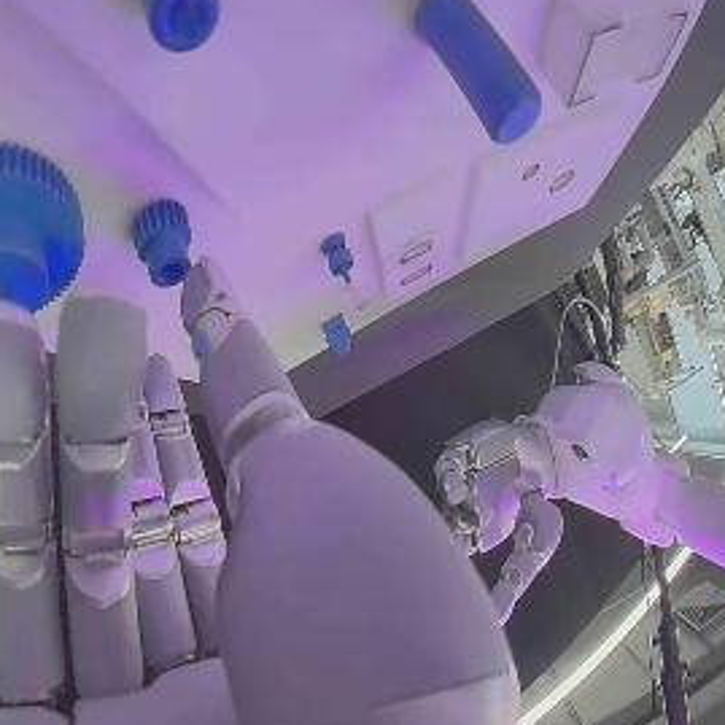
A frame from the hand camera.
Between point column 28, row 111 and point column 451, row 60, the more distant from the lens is point column 451, row 60.
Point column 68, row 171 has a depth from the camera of 0.079 m.
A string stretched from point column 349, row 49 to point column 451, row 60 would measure 0.030 m.
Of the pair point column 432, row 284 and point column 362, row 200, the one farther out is point column 432, row 284.
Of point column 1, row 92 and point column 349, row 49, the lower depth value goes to point column 1, row 92.
